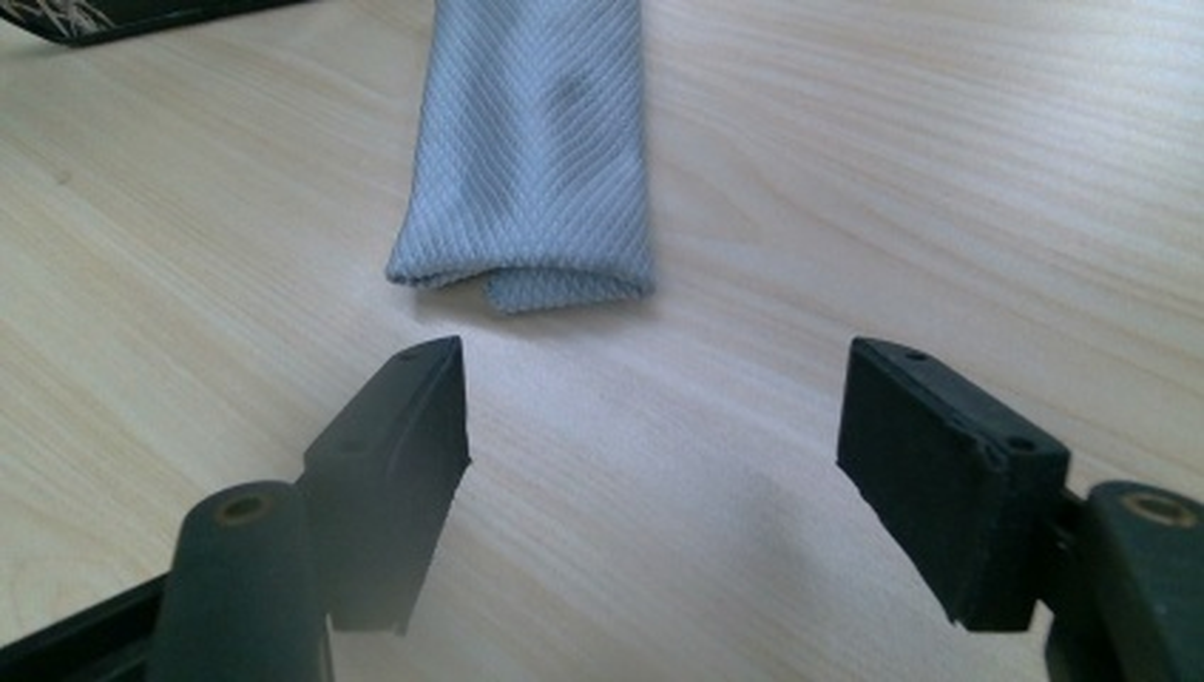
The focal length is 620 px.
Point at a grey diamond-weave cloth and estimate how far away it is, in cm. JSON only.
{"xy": [529, 197], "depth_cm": 15.9}
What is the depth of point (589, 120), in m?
0.172
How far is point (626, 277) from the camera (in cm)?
15.1
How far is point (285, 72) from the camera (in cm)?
21.3
